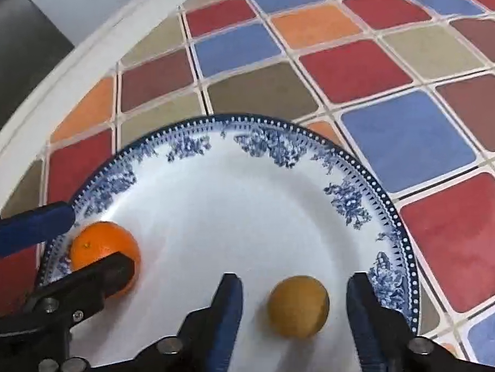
Is the small tan speckled fruit located at (299, 300) slimmer than 4.6 centimeters? Format: JSON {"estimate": true}
In the frame, which way do you look from the blue-and-white plate located at (260, 199) to find the small tan speckled fruit located at (299, 300): down or up? Format: JSON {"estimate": "down"}
